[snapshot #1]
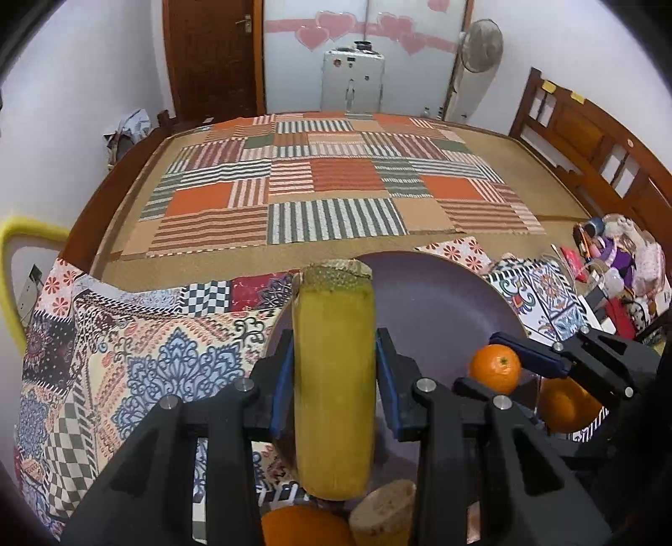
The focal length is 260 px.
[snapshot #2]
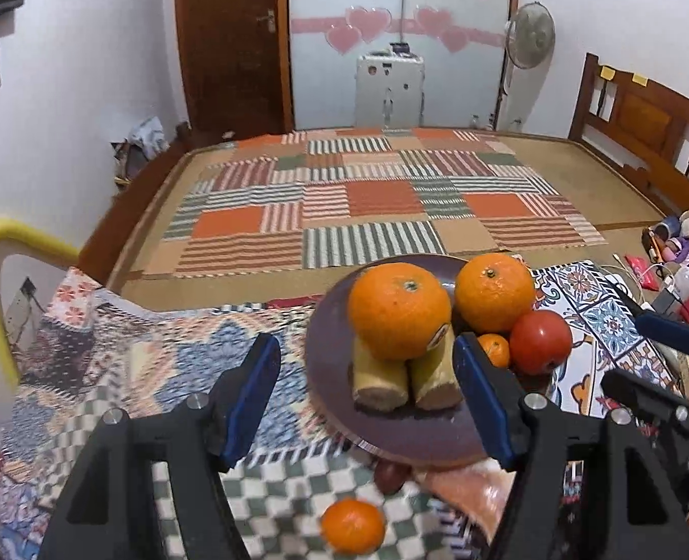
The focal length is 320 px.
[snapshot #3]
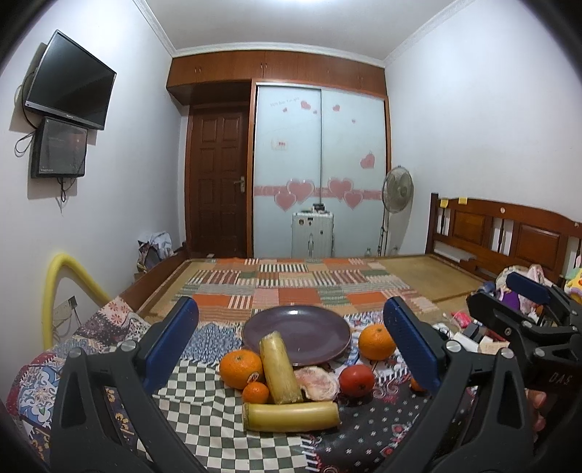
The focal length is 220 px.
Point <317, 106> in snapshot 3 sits 83 inches from the camera.
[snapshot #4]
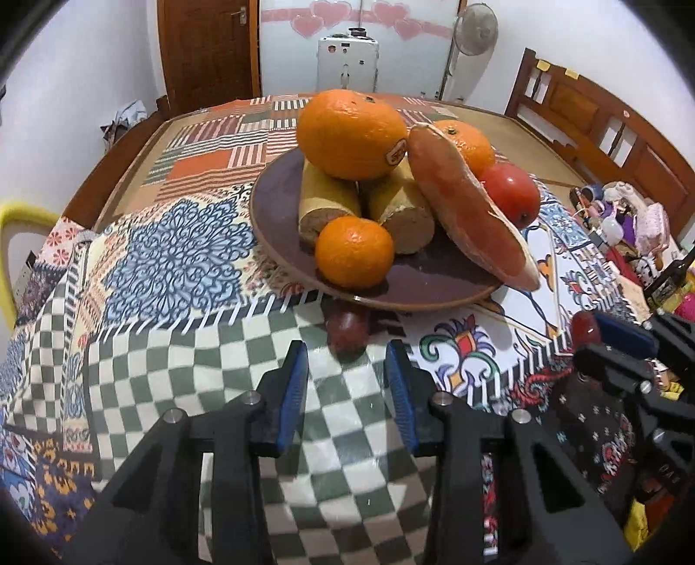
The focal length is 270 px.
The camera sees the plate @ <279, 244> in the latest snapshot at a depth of 6 inches.
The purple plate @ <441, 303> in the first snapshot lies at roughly 7 inches from the camera.
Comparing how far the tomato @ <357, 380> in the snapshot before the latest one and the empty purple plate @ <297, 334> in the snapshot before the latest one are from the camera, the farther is the empty purple plate.
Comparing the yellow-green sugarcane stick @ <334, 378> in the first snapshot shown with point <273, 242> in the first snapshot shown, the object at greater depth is point <273, 242> in the first snapshot shown.
